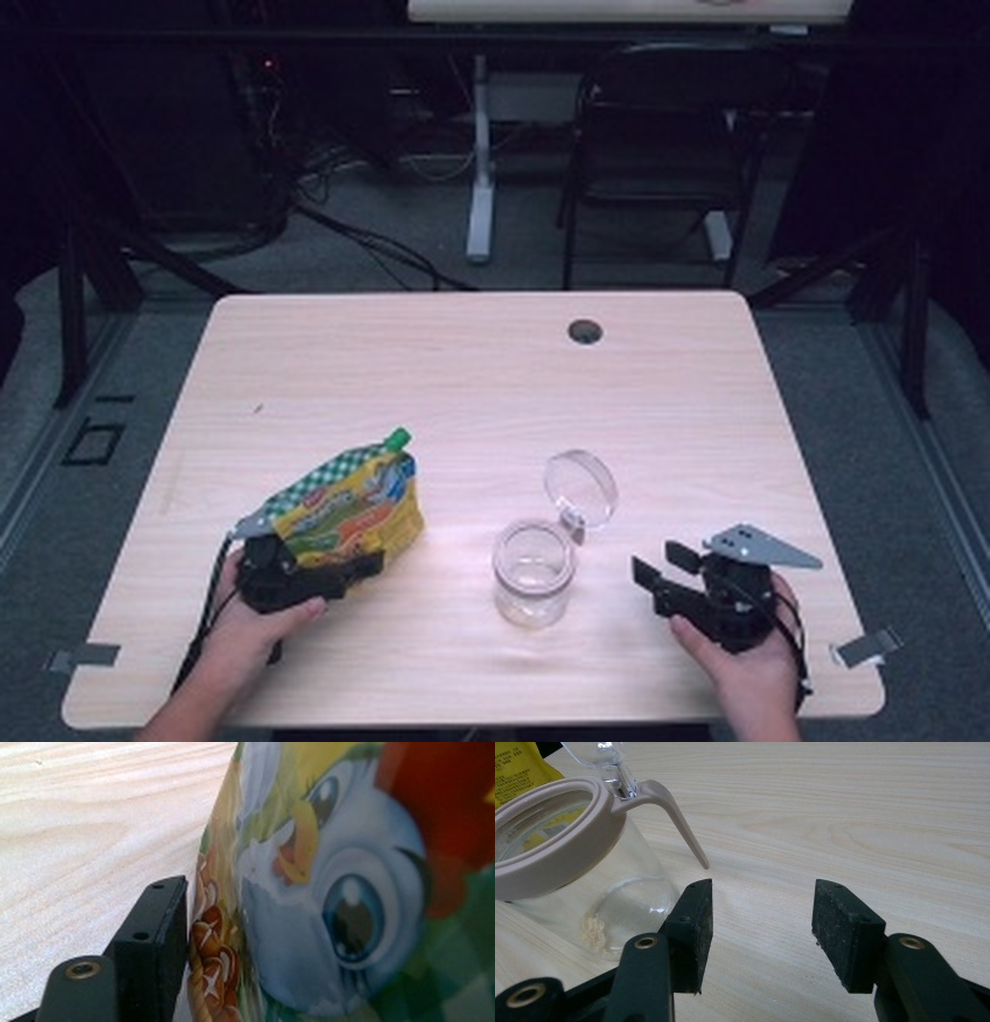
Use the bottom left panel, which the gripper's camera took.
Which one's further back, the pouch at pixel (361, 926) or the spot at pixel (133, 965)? The spot at pixel (133, 965).
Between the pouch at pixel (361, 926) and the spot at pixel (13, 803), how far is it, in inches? 5.5 inches.
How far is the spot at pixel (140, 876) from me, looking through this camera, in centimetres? 14.0 centimetres.
